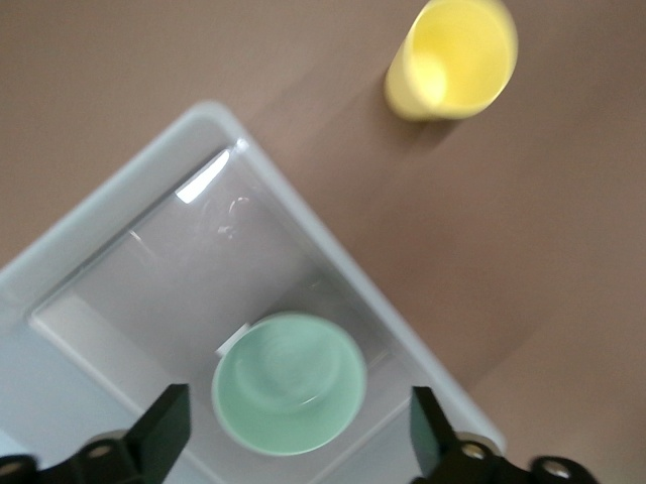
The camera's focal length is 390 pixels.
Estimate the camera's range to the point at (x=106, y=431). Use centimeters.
Approximately 34.1 cm.

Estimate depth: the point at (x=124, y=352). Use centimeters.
The camera is 33.0 cm from the point at (x=124, y=352).

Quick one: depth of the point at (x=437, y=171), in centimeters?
Close to 34.2 cm.

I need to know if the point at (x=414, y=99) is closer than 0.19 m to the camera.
no

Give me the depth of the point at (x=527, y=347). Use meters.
Its depth is about 0.384 m.

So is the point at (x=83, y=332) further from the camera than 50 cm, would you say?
no

